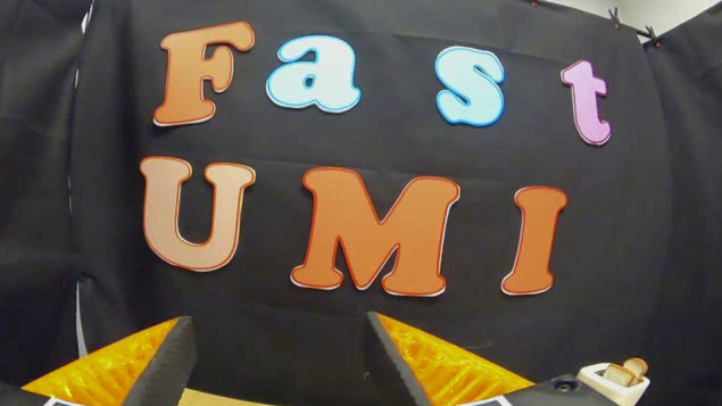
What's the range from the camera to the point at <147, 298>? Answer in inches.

The camera is 31.2 inches from the point at <147, 298>.

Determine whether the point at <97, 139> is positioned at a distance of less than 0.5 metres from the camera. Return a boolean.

false

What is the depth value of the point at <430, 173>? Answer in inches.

Depth: 32.6 inches.

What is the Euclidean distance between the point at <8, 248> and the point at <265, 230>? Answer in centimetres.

I get 61.7 centimetres.

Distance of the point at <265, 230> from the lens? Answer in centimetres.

78.6 centimetres or so.

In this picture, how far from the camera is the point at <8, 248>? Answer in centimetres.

About 51.7 centimetres from the camera.

